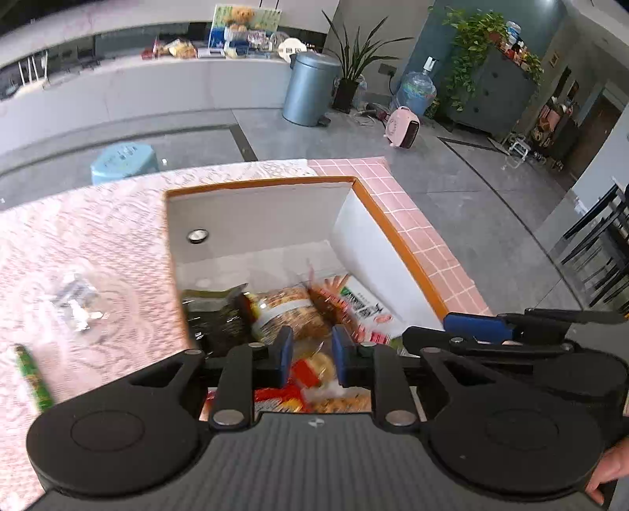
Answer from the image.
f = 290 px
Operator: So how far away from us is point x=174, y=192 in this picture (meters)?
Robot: 0.243
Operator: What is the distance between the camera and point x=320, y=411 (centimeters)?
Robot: 25.5
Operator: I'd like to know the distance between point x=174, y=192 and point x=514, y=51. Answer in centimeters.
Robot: 312.4
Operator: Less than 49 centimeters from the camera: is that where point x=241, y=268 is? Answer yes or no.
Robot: yes
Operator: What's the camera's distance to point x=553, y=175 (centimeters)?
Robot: 310.8
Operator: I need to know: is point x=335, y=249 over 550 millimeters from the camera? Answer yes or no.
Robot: no
